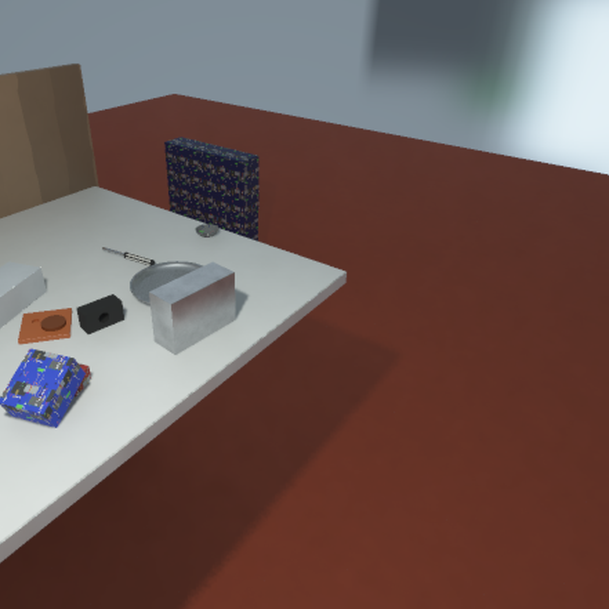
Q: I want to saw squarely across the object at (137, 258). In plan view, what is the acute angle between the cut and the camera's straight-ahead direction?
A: 25°
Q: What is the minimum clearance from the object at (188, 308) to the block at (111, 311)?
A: 3.6 inches
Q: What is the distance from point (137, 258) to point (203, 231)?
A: 7.9 inches
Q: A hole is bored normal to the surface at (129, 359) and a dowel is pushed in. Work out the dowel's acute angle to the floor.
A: 90°
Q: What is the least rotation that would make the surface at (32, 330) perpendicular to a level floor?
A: 89°
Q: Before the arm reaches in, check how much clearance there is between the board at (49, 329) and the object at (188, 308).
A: 5.7 inches
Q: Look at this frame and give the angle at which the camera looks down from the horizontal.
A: 32°
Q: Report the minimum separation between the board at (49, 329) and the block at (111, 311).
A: 0.6 inches
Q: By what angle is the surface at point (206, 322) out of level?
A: 90°
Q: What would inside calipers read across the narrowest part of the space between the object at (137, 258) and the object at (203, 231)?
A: 6.1 inches
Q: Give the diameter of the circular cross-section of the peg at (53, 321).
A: 1.6 inches
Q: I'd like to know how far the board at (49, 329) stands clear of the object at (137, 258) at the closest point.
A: 8.0 inches
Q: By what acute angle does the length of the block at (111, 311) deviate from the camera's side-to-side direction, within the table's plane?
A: 46°
